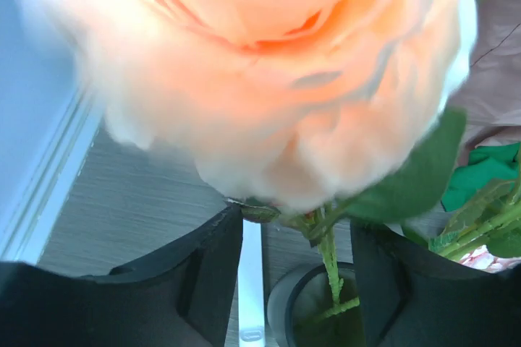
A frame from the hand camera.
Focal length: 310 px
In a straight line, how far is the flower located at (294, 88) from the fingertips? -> 73 mm
